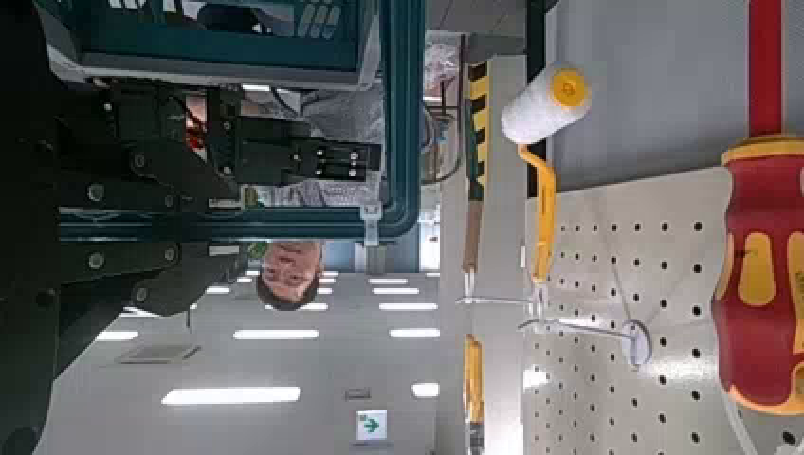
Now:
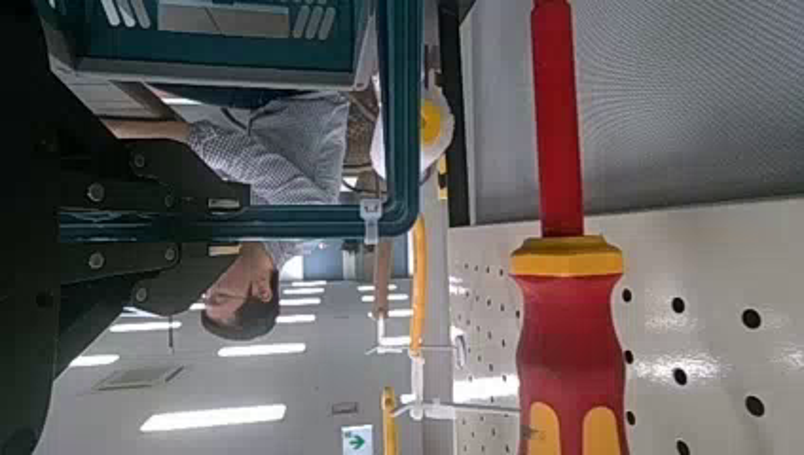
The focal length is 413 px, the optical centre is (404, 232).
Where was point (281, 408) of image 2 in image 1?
[296, 390]
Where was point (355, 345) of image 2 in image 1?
[367, 334]
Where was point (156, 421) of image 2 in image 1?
[176, 396]
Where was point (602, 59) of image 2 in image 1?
[708, 46]
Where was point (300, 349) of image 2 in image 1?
[313, 336]
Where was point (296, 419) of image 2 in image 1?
[311, 402]
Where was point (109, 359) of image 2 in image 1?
[129, 335]
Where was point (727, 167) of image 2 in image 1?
out of view
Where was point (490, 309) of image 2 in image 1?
[578, 263]
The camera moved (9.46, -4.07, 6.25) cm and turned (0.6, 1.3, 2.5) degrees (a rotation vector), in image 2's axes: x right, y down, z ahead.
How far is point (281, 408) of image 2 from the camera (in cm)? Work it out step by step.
In image 1: (296, 390)
Lens distortion: small
Corrected for the turn = (296, 390) rotated by (-0.6, -1.3, -2.5) degrees = (293, 401)
Disparity in x = 293 - 281 = 12 px
Pixels from centre = 293 - 404 = -111 px
Depth = (focal length × move right - pixels from centre × move ahead) / disparity = (413 × 9.46 - (-111) × 6.25) / 12 = (3906.98 - (-693.75)) / 12 = 4600.73 / 12 = 383.4 cm
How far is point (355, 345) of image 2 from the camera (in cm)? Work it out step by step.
In image 1: (367, 334)
Lens distortion: small
Corrected for the turn = (367, 334) rotated by (-0.6, -1.3, -2.5) degrees = (362, 341)
Disparity in x = 362 - 355 = 7 px, too small to triangulate
Estimated depth ≈ 446.1 cm
